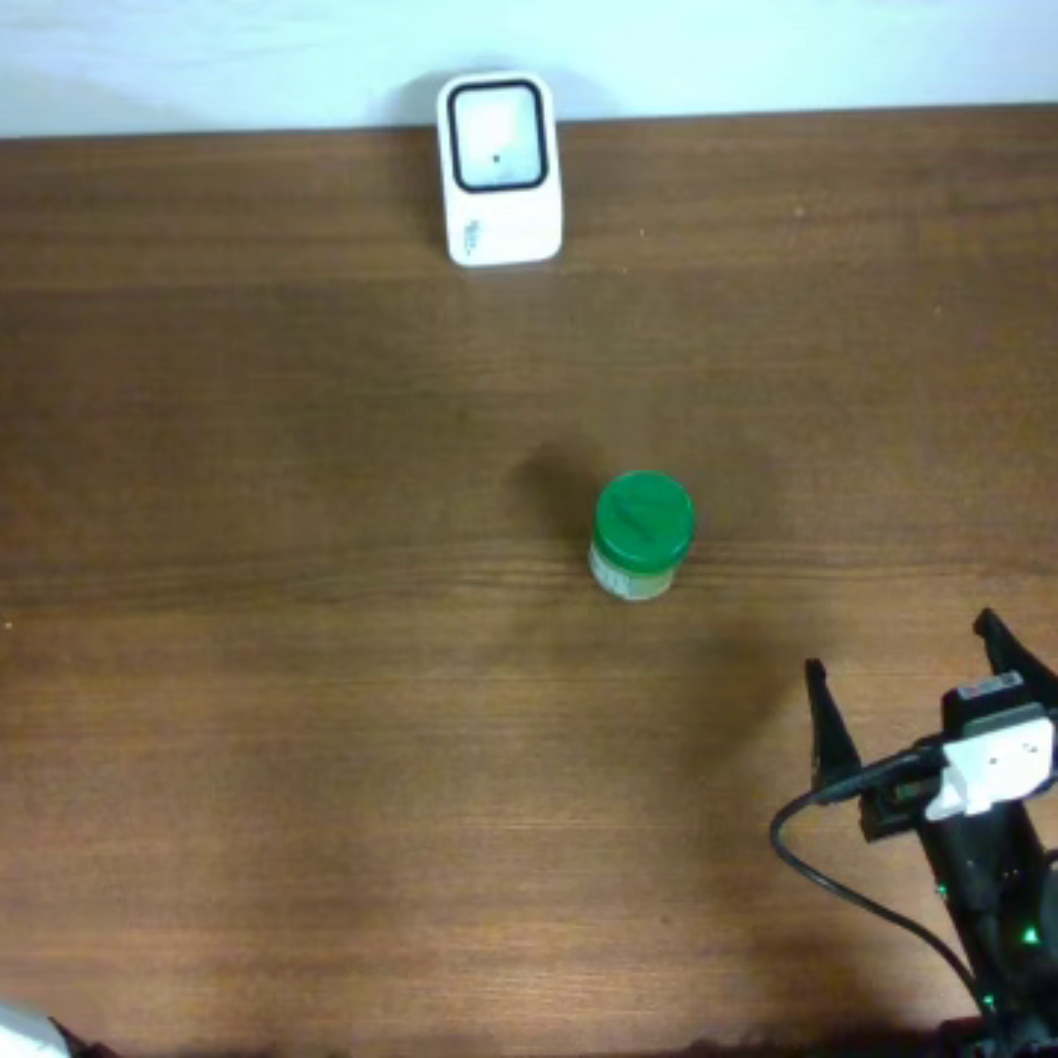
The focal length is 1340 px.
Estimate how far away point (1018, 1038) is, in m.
0.64
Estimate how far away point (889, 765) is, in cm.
70.2
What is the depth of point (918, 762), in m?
0.70
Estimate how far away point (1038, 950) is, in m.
0.61
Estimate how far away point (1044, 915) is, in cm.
59.7
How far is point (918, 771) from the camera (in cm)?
69.8
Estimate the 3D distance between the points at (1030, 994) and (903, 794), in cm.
11.1
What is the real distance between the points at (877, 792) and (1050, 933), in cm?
12.2
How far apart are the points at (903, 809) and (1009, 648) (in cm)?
11.3
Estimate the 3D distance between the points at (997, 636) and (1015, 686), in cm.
3.7
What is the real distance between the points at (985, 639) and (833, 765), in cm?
13.1
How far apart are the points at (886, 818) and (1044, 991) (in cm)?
11.4
